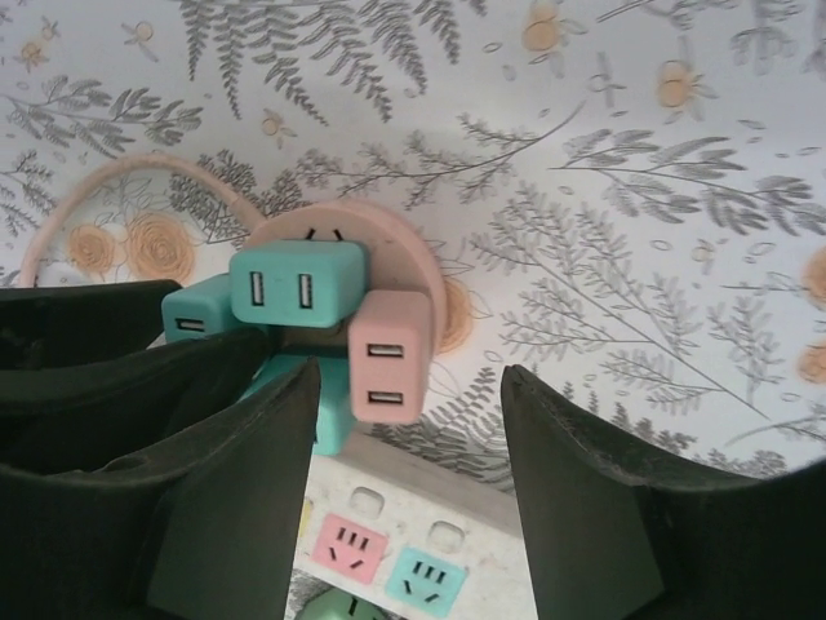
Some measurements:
Is the round pink socket still farther away than 40 mm along the line the tool tip is pointing? (Y/N) Y.
camera to the pink plug seen at (391,328) distance pls
Use millimeters. No need to be exact. 172 mm.
Is the closest approach of the TCP's axis to the round pink socket within 10 mm? (Y/N) N.
I need to center on the light teal plug seen at (285,283). Shift left or right? Left.
Tell me the gap between the fingertips and the power strip. Use millimeters. No need to be exact. 122 mm.
